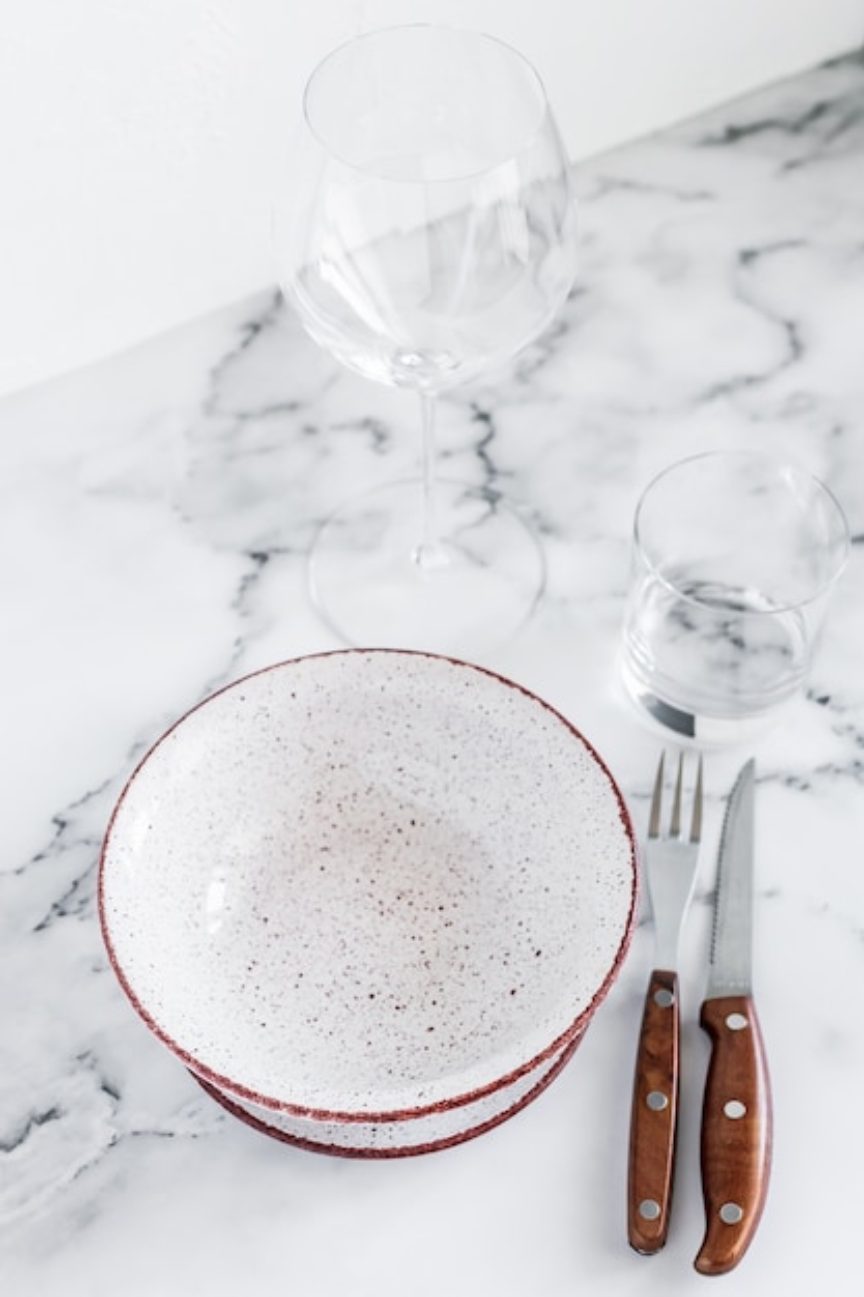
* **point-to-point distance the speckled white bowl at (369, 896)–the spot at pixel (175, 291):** 34 cm.
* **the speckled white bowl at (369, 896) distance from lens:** 96 cm.
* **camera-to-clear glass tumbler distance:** 109 cm.
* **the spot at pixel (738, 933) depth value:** 96 cm.
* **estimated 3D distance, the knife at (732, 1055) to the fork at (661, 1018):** 3 cm.
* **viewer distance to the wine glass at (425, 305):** 100 cm.
